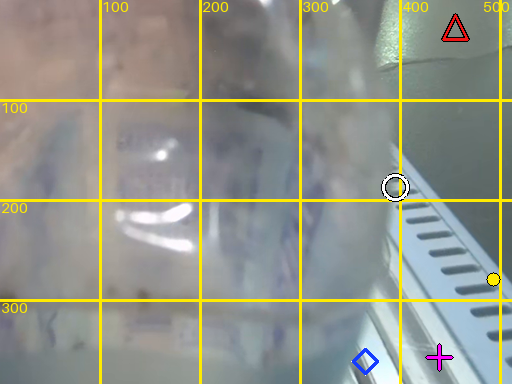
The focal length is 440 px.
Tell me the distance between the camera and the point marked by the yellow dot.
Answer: Measured from the camera, the point marked by the yellow dot is 0.246 meters away.
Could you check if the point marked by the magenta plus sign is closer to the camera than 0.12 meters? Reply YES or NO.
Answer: NO
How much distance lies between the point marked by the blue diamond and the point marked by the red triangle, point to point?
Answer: The distance separating the point marked by the blue diamond and the point marked by the red triangle is roughly 0.383 meters.
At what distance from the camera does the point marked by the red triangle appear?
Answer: The z-distance from the camera to the point marked by the red triangle is 0.485 meters.
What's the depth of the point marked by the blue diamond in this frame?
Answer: From the lens, the point marked by the blue diamond is about 0.211 meters away.
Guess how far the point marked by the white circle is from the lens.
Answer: From the lens, the point marked by the white circle is about 0.290 meters away.
